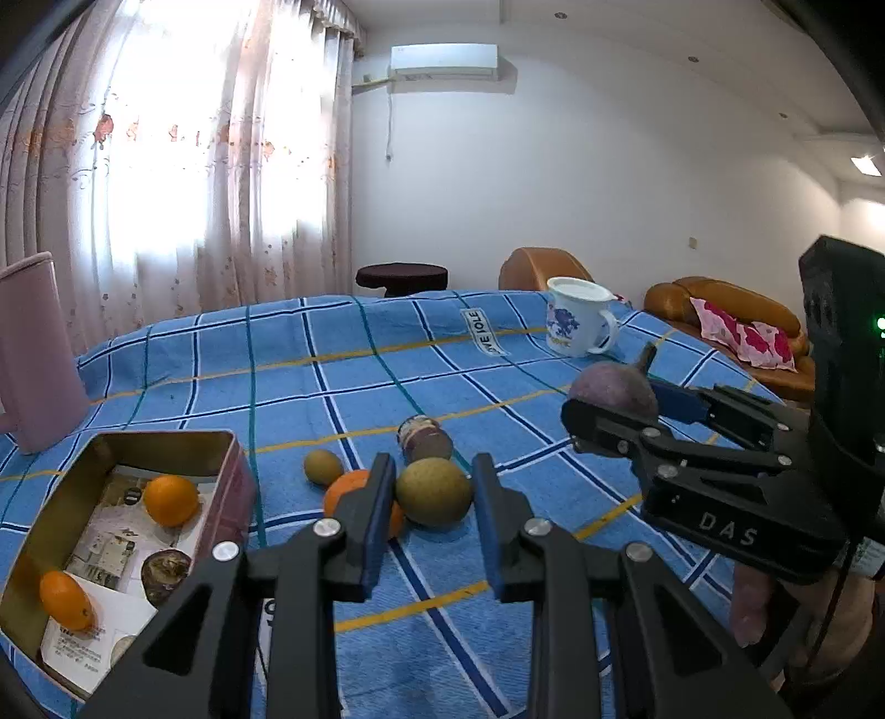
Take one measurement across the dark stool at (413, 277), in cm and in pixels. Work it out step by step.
Actual size ≈ 58.0 cm
Endpoints: (356, 281), (447, 276)
Apparent size = √((447 − 356)² + (281 − 276)²) = 91 px
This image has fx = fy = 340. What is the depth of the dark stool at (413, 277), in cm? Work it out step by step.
Depth = focal length × actual size ÷ apparent size = 340 × 58.0 ÷ 91 = 216.7 cm
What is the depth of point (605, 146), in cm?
189.8
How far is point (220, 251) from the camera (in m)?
1.126
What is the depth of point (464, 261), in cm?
246.1
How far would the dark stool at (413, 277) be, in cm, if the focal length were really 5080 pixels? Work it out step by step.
Depth = focal length × actual size ÷ apparent size = 5080 × 58.0 ÷ 91 = 3237.8 cm
